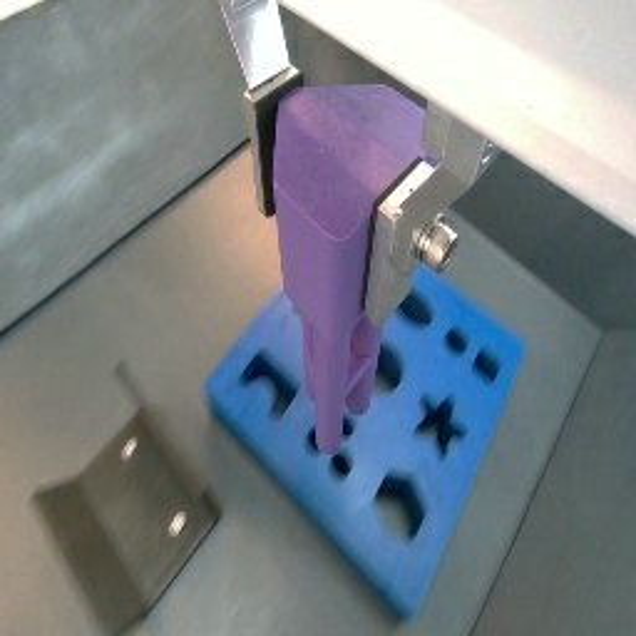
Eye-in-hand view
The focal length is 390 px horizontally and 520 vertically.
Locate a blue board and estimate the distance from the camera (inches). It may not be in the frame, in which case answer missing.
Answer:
448,485, 12.9 inches
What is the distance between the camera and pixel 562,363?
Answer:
Estimated at 17.2 inches.
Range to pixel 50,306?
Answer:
17.6 inches.
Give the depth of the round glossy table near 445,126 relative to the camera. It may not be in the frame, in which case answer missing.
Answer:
missing
